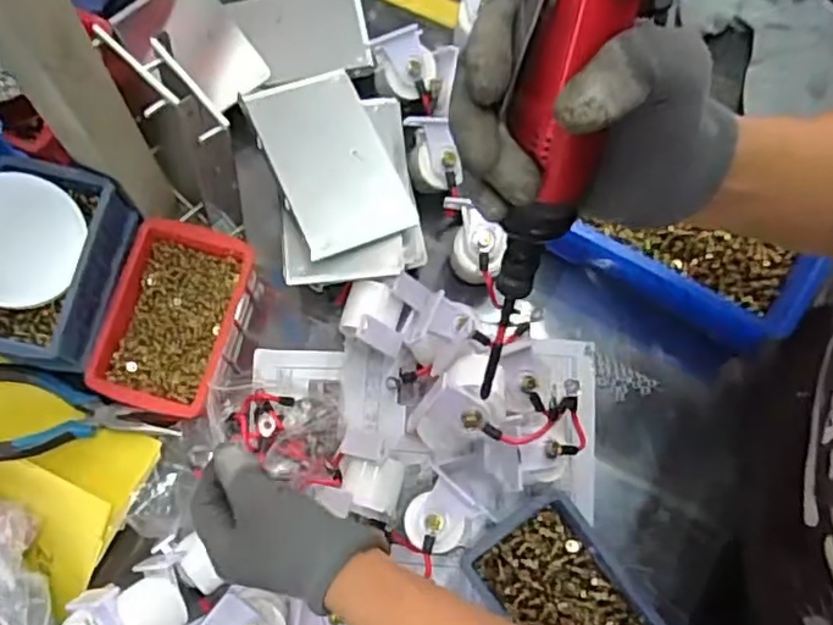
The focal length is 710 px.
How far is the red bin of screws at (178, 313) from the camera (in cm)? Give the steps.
Opposite edges: (205, 226), (135, 411)
Real size ≈ 16.1 cm
Size in pixels = √((205 - 135)² + (411 - 226)²) = 198 px
Depth = focal length × real size / size in pixels = 710 × 16.1 / 198 = 57.7 cm
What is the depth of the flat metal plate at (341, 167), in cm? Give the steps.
Opposite edges: (296, 81), (367, 246)
Real size ≈ 14.2 cm
Size in pixels = √((367 - 296)² + (246 - 81)²) = 180 px
Depth = focal length × real size / size in pixels = 710 × 14.2 / 180 = 56.0 cm
